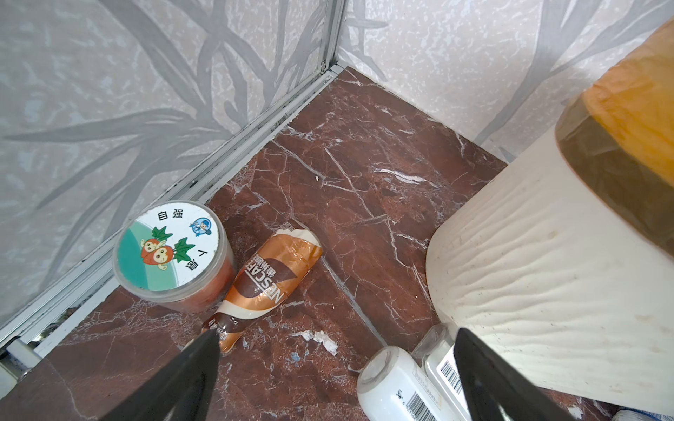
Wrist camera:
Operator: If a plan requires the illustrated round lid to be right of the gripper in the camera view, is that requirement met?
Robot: no
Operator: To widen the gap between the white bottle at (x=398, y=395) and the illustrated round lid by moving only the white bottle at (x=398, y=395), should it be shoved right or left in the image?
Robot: right
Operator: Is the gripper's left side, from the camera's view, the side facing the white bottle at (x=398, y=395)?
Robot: no
